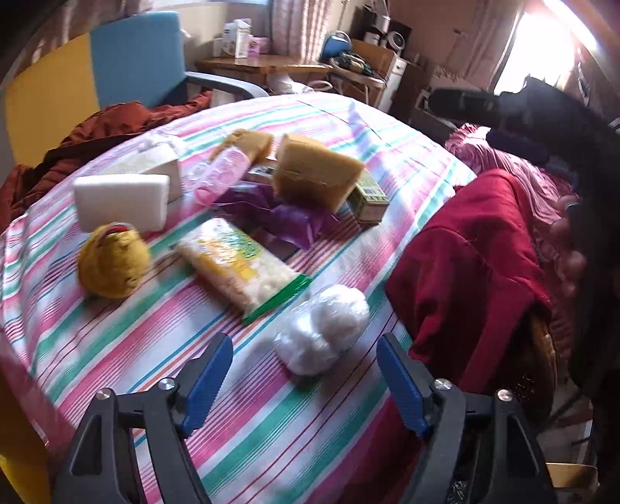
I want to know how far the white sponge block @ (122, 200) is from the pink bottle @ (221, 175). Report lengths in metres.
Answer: 0.104 m
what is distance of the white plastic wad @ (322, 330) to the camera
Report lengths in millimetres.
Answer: 147 mm
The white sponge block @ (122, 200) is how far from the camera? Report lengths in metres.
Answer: 0.161 m
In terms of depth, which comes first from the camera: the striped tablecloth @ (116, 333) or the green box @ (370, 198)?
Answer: the striped tablecloth
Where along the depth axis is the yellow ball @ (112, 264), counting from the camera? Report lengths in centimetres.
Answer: 13.6 cm
